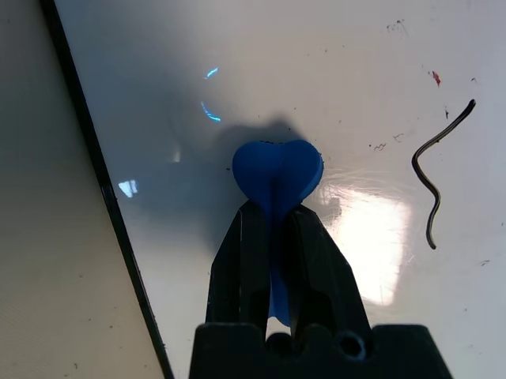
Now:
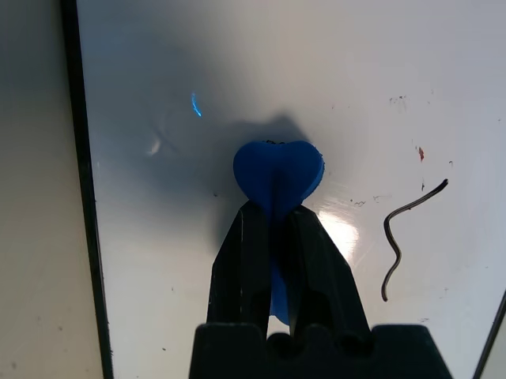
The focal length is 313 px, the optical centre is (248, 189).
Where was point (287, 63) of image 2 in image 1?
[272, 21]
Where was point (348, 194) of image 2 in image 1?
[369, 145]
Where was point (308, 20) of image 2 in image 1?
out of view
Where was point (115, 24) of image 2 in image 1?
[102, 25]
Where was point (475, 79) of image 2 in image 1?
out of view
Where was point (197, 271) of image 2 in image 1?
hidden
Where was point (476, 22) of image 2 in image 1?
out of view
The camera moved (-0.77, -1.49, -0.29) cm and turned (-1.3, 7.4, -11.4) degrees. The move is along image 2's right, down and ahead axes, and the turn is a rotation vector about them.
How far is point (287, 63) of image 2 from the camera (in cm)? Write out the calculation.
In image 1: (272, 21)
Lens distortion: small
Without the rotation = (272, 21) rotated by (1.3, -7.4, 11.4) degrees = (265, 17)
Shift in y = 17 − 63 = -46 px
Pixels from centre = 17 − 189 = -172 px
Depth = (focal length × move down − pixels from centre × move ahead) ÷ shift = (313 × (-1.49) − (-172) × (-0.29)) ÷ (-46) = (-466.37 − 49.88) ÷ (-46) = -516.25 ÷ (-46) = 11.2 cm
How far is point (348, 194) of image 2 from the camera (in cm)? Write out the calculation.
In image 1: (369, 145)
Lens distortion: small
Without the rotation = (369, 145) rotated by (1.3, -7.4, 11.4) degrees = (332, 160)
Shift in y = 160 − 194 = -34 px
Pixels from centre = 160 − 189 = -29 px
Depth = (focal length × move down − pixels from centre × move ahead) ÷ shift = (313 × (-1.49) − (-29) × (-0.29)) ÷ (-34) = (-466.37 − 8.41) ÷ (-34) = -474.78 ÷ (-34) = 14.0 cm
